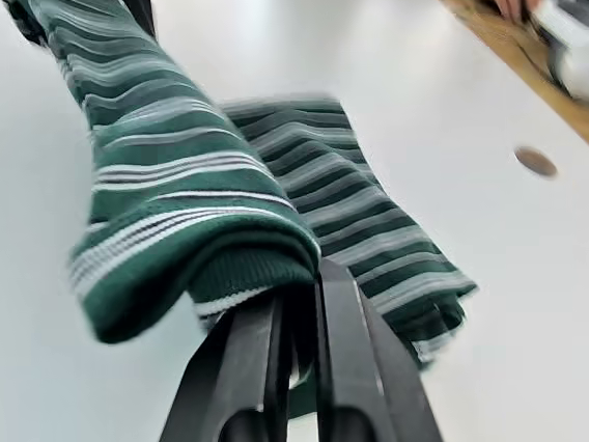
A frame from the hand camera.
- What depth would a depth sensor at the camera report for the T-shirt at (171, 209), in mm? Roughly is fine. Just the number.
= 78
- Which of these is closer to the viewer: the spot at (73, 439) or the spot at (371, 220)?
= spot at (73, 439)
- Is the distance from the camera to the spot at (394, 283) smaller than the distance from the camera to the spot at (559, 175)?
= Yes.
